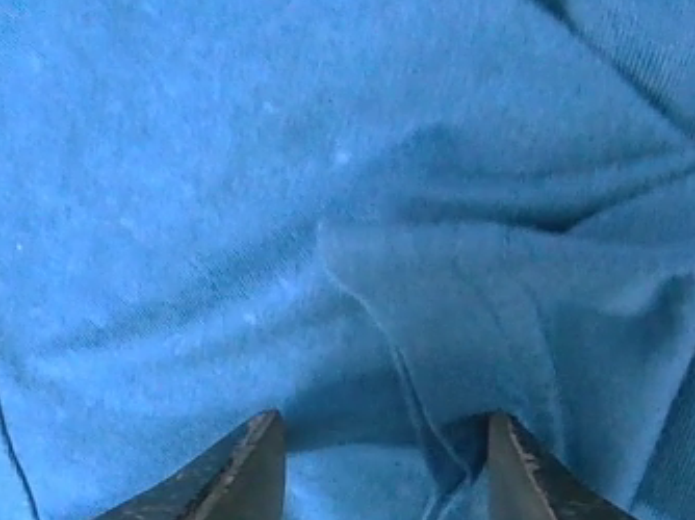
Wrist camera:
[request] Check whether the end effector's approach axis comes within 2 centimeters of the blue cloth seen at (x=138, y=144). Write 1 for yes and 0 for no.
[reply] 0
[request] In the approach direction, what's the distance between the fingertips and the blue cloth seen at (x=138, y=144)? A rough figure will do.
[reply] About 3 centimeters
